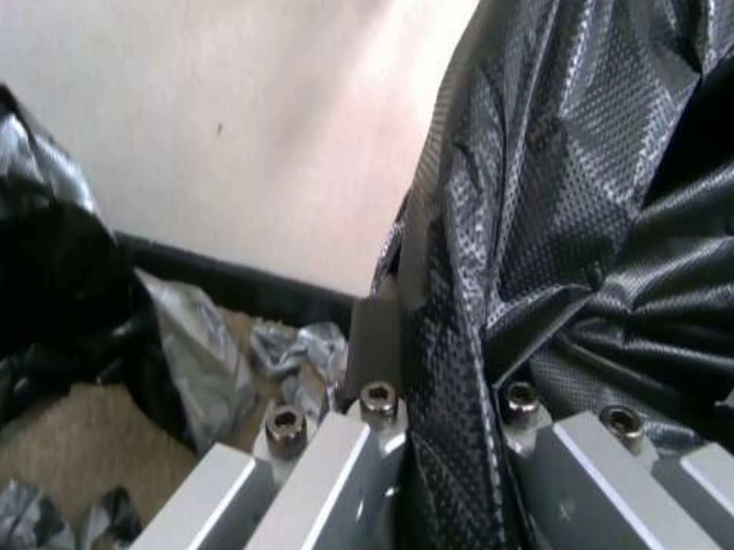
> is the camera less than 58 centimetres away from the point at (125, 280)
Yes
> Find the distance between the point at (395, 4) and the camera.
About 35.0 centimetres
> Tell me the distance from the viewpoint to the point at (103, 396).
About 41.6 centimetres
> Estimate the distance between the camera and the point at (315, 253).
About 48.3 centimetres
